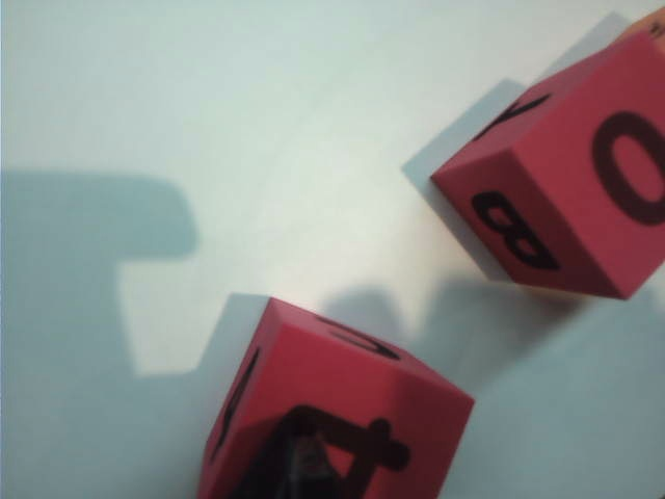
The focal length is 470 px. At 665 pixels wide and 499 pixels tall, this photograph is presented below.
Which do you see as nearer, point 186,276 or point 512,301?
point 186,276

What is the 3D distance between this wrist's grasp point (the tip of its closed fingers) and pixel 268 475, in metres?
0.016

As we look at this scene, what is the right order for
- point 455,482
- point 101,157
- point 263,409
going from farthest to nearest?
point 455,482, point 101,157, point 263,409

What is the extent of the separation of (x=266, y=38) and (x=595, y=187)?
0.109 meters

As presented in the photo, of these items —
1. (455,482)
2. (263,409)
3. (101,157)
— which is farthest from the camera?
(455,482)

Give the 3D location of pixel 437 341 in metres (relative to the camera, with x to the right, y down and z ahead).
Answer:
(0.034, 0.032, 0.167)

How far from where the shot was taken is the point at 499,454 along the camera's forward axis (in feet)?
0.566

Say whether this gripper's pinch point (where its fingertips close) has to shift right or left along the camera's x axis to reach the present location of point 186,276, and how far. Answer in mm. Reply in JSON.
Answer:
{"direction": "left", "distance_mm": 40}

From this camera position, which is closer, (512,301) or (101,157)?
(101,157)

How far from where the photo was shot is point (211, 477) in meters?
0.109

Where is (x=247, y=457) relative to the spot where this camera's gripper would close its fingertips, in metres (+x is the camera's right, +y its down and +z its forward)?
(-0.011, 0.008, 0.010)

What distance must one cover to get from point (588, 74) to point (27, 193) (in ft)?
0.529

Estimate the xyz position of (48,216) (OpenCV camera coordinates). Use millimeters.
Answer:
(-87, -10, 141)

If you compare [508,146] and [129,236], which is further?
[129,236]

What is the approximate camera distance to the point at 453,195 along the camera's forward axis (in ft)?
0.530

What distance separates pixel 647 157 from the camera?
12.5 cm

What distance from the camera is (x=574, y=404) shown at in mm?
179

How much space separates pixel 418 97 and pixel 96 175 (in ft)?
0.354

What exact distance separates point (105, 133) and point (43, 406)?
3.32 inches

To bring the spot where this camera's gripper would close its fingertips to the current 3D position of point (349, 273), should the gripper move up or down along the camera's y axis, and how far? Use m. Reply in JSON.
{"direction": "up", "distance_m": 0.030}

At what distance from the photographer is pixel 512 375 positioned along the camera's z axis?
0.569ft

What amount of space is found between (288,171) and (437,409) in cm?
8.7

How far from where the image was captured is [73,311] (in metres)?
0.143

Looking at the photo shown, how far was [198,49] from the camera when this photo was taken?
15.0 centimetres

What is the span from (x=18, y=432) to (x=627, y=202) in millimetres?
184

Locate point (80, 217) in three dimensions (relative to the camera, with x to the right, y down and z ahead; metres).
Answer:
(-0.079, -0.010, 0.143)

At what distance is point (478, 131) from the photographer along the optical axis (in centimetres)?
17.0
